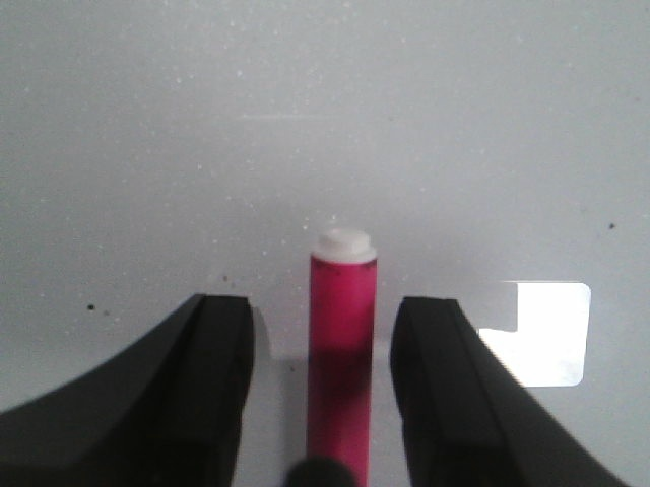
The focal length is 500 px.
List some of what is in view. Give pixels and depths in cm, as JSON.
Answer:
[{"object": "magenta marker", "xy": [342, 346], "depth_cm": 11.8}]

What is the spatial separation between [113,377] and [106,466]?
17 millimetres

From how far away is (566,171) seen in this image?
12.4 cm

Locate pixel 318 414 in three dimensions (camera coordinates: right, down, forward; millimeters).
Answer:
(-2, 48, 124)

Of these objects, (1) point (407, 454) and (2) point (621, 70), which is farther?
(2) point (621, 70)

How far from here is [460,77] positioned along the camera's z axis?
0.395 ft

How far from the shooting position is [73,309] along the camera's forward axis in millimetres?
128

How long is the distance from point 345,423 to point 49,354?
0.257 ft

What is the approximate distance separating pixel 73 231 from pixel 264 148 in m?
0.05

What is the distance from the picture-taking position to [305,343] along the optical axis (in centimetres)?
12.9

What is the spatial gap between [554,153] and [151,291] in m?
0.11

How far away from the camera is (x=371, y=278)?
0.384 ft

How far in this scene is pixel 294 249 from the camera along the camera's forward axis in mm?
126

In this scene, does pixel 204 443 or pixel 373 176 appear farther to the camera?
pixel 373 176

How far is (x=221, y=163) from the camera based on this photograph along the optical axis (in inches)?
4.85

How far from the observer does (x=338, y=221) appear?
0.12m

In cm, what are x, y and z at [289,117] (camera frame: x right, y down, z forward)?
(-0.9, -2.5, 12.1)
